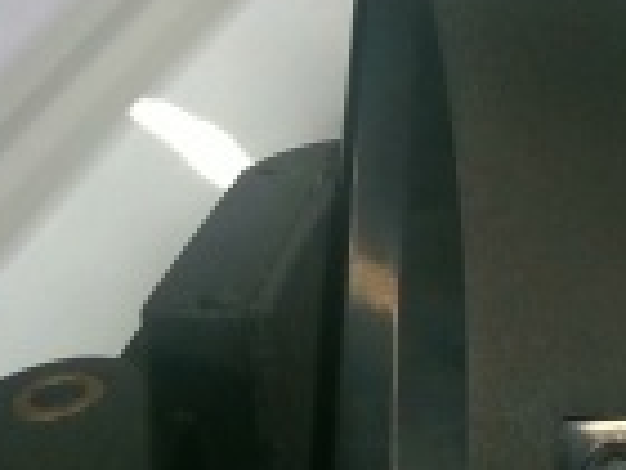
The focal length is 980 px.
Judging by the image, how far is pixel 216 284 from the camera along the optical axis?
0.239 ft

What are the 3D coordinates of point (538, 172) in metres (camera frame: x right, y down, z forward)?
(0.019, -0.005, 0.080)

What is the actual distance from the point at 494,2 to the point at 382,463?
0.136ft

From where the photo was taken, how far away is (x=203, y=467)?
72mm

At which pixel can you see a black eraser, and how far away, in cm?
[610,315], 7.5 cm

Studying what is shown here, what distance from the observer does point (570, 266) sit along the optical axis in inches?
3.02

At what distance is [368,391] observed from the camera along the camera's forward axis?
77 mm

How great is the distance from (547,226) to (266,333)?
2.5 centimetres

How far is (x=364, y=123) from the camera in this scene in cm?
8.6

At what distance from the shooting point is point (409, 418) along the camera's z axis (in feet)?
0.25

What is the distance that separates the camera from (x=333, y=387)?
7.9 cm

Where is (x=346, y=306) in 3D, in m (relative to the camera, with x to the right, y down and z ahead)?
(0.003, 0.006, 0.081)

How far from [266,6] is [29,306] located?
0.165ft

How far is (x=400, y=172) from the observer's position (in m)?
0.08
